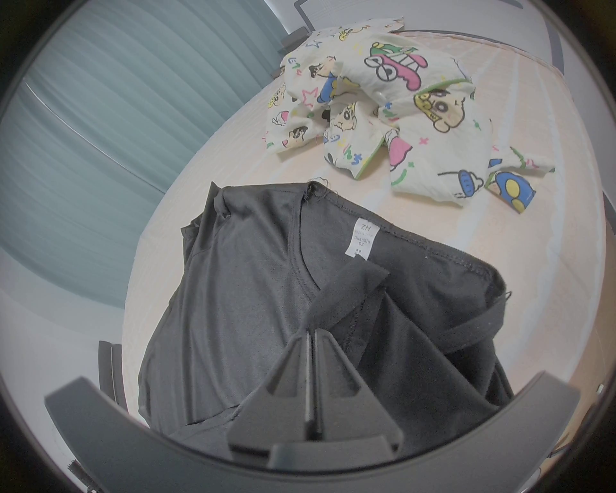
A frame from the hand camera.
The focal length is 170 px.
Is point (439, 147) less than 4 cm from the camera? no
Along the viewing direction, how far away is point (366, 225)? 12.5 cm
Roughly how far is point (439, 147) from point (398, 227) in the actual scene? 6.6 cm
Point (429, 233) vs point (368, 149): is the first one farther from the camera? no
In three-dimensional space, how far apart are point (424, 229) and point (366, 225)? 4.6 cm
